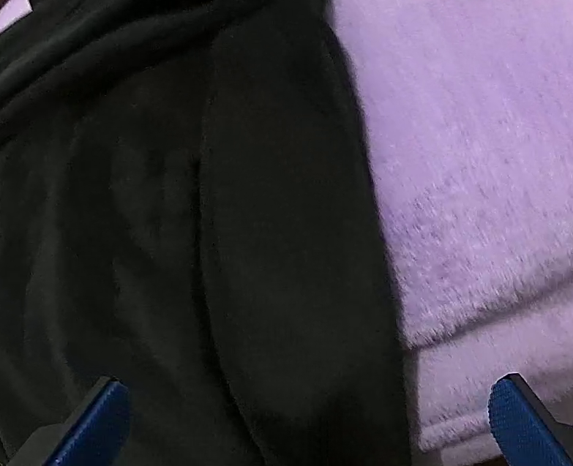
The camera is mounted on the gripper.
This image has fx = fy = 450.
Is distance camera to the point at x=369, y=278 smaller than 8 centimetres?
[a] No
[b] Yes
[a]
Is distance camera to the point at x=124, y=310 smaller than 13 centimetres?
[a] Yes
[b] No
[b]
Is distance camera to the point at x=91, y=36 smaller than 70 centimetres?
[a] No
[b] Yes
[b]
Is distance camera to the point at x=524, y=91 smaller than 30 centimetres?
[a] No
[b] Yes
[b]
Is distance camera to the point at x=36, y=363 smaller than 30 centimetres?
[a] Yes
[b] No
[a]
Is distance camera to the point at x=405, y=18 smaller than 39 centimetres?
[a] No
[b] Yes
[b]
